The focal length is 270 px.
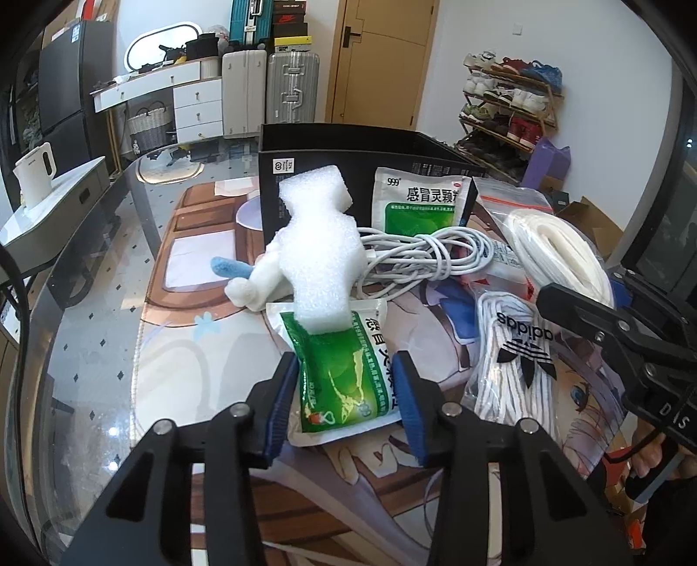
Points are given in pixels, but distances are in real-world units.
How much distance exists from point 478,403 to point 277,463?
3.89 inches

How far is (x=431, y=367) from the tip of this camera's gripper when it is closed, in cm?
4.9

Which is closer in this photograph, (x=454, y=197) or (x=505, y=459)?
(x=505, y=459)

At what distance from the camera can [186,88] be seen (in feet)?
3.718

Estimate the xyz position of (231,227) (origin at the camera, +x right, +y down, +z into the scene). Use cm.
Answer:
(-10.1, -5.4, 21.2)

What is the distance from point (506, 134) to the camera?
3.978 ft

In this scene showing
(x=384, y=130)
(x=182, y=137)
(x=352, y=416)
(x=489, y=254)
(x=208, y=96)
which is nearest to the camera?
(x=352, y=416)

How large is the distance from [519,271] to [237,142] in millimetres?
1969

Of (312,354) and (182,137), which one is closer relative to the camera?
(312,354)

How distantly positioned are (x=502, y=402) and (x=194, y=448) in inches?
5.17

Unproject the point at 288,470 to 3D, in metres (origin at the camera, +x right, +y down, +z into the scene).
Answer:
(-0.025, 0.078, 0.094)

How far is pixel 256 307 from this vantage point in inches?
5.54

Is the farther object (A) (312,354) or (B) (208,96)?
(B) (208,96)

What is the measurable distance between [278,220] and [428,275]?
0.106 m

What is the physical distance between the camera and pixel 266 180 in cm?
14.8

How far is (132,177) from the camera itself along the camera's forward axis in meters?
0.330

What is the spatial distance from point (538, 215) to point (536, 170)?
1427mm

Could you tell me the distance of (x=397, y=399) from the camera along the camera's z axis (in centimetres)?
10.6

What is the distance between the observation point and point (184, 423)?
99 mm

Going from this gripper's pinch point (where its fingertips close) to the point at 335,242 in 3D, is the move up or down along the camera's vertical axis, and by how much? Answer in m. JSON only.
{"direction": "up", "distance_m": 0.057}

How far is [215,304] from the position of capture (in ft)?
0.501

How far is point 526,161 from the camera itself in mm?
1243

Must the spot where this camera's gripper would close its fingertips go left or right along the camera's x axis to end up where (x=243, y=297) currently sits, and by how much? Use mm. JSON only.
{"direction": "left", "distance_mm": 53}

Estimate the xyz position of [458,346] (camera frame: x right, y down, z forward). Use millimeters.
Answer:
(69, 35, 153)

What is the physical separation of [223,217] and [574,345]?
13.04 inches

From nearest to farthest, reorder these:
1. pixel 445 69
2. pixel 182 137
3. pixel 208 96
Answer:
pixel 208 96 < pixel 182 137 < pixel 445 69

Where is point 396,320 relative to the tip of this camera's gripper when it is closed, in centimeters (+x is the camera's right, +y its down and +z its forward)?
(3.1, -1.6, 3.1)
